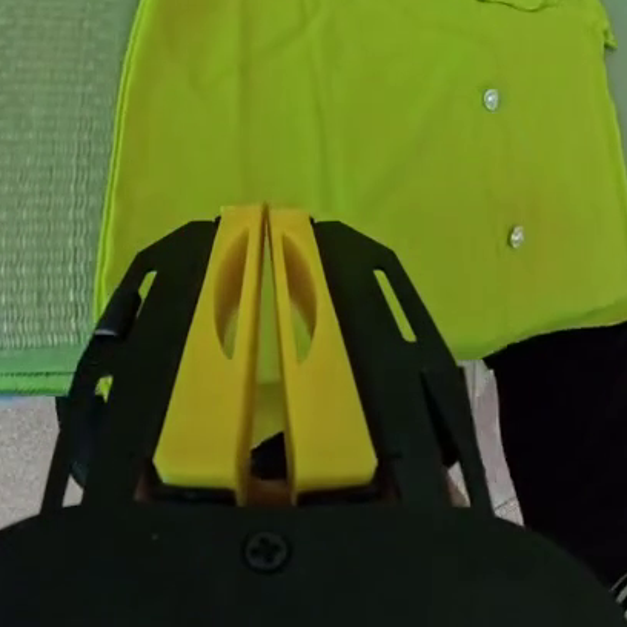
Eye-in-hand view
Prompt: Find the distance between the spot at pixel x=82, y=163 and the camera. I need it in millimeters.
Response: Looks like 212 millimeters.

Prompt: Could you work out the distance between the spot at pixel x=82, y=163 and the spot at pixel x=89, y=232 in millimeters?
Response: Close to 41 millimeters.

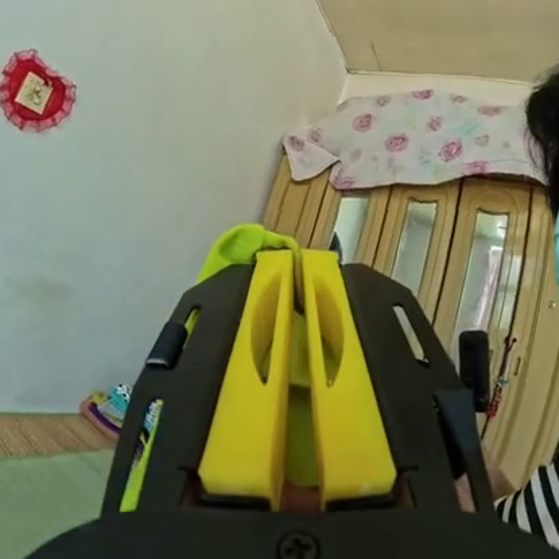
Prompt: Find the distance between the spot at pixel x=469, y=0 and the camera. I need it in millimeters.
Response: Looks like 1729 millimeters.

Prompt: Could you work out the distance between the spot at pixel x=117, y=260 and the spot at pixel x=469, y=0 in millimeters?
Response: Close to 2405 millimeters.

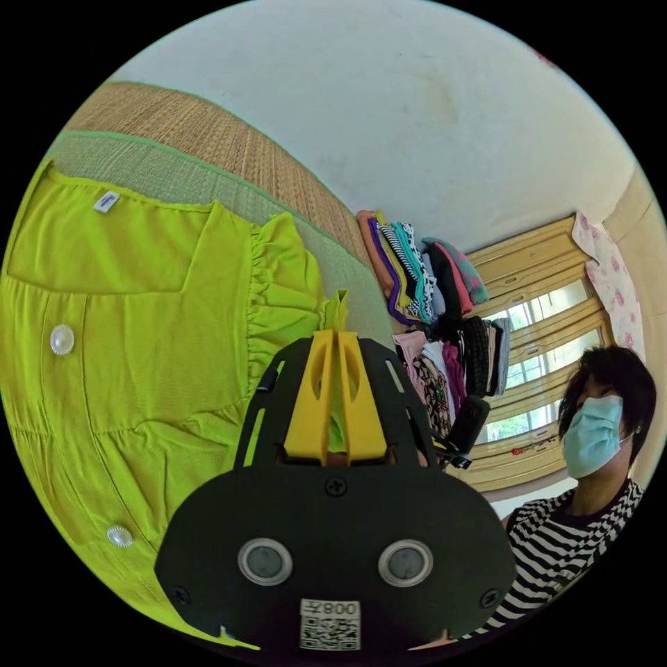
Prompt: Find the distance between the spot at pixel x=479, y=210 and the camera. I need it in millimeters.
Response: Looks like 745 millimeters.

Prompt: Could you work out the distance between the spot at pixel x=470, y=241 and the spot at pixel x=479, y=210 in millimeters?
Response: Close to 330 millimeters.

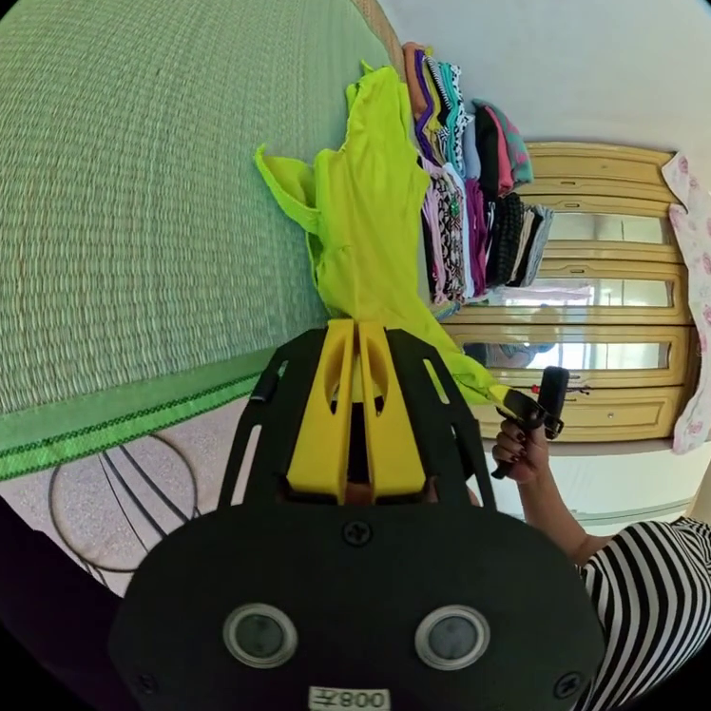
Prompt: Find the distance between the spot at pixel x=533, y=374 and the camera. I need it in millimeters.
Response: Looks like 1487 millimeters.

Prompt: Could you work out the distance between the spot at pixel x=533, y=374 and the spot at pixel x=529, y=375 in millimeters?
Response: Close to 26 millimeters.

